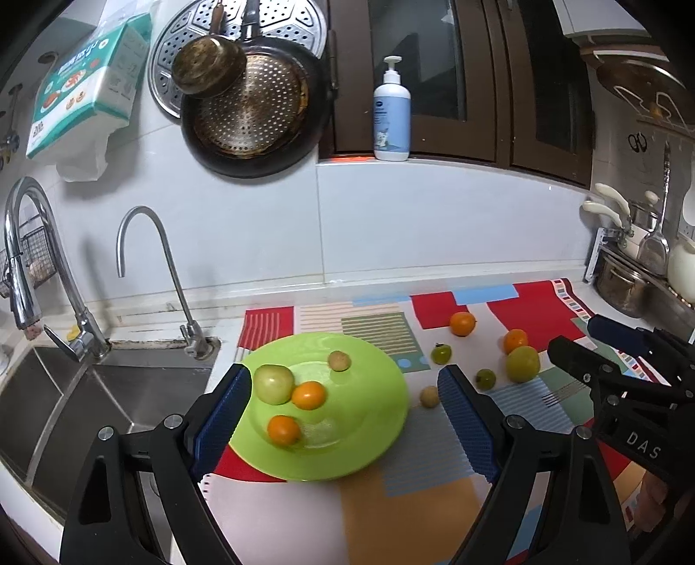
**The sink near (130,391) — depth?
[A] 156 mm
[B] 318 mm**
[B]

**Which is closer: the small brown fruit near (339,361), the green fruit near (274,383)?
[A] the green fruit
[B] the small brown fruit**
[A]

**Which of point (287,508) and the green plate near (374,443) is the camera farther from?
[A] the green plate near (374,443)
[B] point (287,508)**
[A]

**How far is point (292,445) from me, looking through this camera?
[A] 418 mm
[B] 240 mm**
[B]

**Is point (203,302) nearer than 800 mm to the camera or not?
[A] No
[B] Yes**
[B]

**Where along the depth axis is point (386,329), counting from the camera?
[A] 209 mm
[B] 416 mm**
[B]

